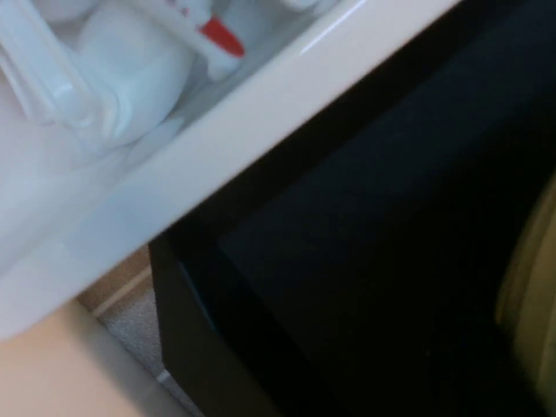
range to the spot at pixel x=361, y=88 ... 20.6 centimetres
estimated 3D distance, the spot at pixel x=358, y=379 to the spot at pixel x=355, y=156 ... 9.4 centimetres
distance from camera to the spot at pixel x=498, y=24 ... 20.0 centimetres
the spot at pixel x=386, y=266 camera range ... 21.5 centimetres
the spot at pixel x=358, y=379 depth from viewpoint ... 22.1 centimetres
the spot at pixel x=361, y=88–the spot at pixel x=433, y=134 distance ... 3.4 centimetres
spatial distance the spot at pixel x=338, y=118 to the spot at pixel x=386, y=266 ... 6.4 centimetres
